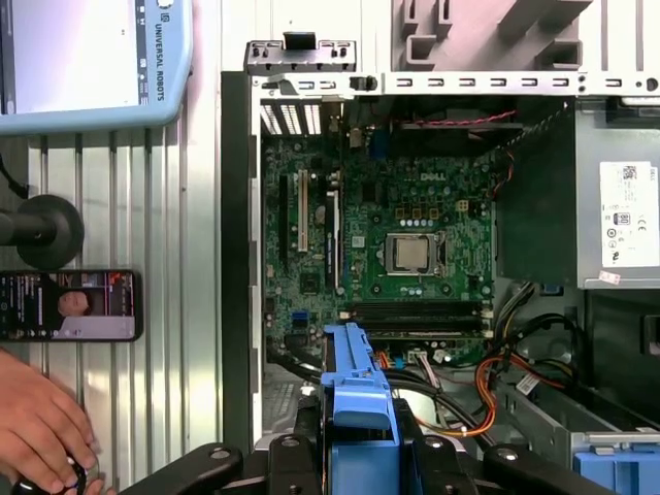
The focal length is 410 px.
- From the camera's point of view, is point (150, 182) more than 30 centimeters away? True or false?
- true
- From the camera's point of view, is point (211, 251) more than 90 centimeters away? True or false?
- false
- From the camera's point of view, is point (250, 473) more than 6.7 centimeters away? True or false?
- true
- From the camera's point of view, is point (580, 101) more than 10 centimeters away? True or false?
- true
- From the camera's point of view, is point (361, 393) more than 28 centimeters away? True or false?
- false
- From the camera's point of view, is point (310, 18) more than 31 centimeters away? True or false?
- true
